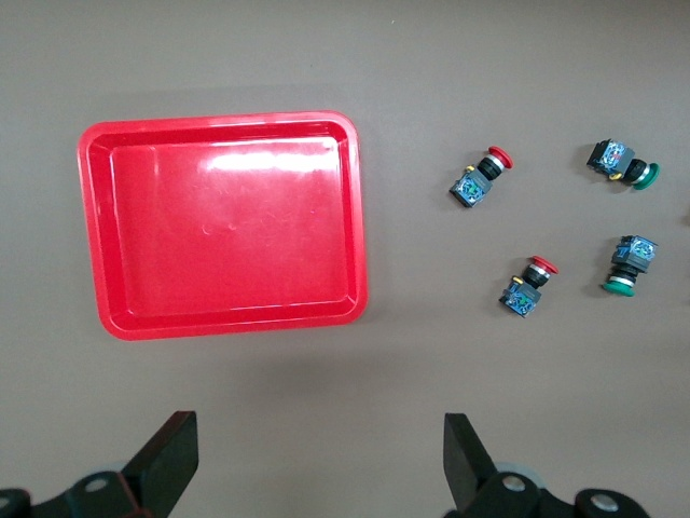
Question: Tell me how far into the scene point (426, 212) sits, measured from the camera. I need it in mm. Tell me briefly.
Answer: The depth is 549 millimetres.

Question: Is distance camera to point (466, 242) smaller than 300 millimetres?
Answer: no

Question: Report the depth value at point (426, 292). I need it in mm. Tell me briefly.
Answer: Somewhere near 562 millimetres.

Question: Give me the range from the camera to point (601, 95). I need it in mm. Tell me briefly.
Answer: Depth: 546 millimetres.

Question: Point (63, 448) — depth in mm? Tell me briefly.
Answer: About 552 millimetres from the camera.

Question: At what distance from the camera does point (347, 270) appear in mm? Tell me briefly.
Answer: Close to 549 millimetres.

